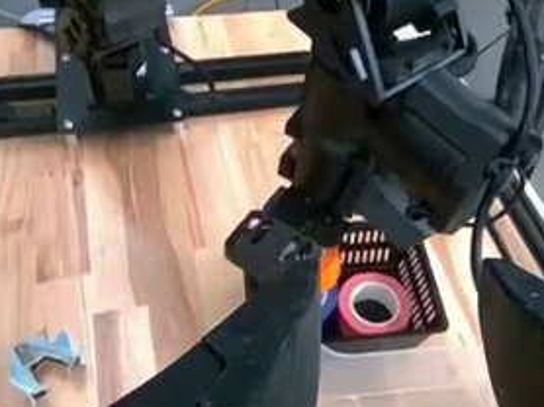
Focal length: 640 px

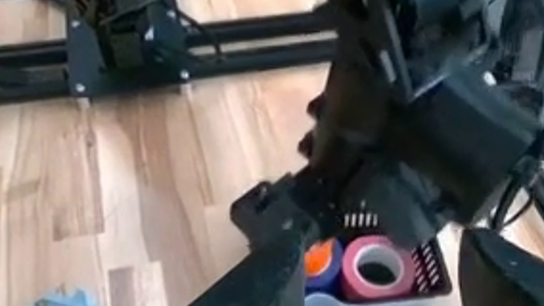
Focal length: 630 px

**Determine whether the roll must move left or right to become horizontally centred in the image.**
left

